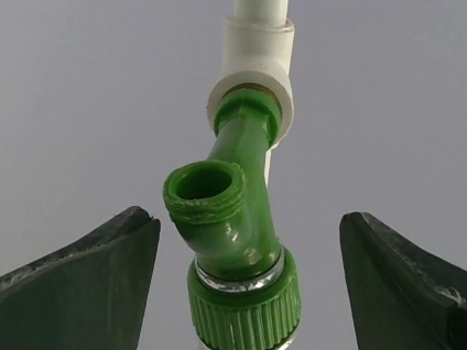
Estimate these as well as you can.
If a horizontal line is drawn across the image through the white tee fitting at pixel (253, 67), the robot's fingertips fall below it.
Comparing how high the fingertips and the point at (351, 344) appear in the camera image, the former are higher.
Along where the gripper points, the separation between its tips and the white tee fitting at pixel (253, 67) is 78 mm.
